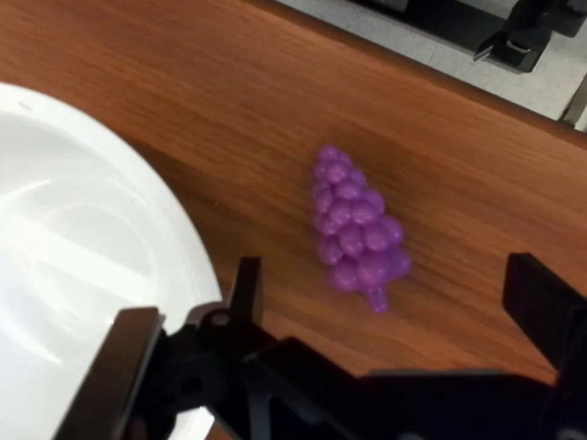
### Locate a basin with one point.
(57, 244)

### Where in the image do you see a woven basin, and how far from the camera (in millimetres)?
woven basin not visible

### Locate the grapes and estimate the distance from the camera (millimetres).
(356, 227), 217 millimeters

### Tell me if the spot at pixel (258, 175) is nearer to the camera than 200 millimeters. (Y/N)
N

